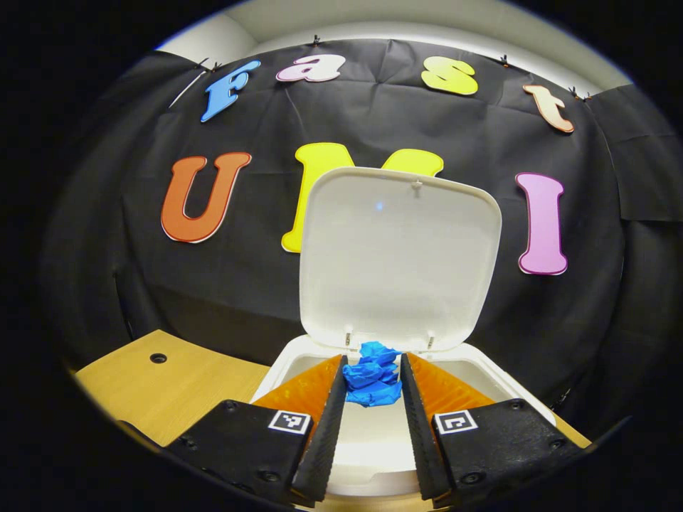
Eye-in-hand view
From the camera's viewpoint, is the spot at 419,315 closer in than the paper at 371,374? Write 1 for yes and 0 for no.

0

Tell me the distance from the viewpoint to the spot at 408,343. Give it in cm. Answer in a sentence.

The spot at 408,343 sits 21.9 cm from the camera.

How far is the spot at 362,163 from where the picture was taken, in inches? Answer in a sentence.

The estimated depth of the spot at 362,163 from the camera is 19.0 in.

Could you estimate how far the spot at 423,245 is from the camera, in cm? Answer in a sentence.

The camera is separated from the spot at 423,245 by 20.2 cm.

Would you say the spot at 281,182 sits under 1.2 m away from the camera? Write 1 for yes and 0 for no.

1

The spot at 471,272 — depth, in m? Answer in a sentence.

In camera coordinates, the spot at 471,272 has a depth of 0.200 m.

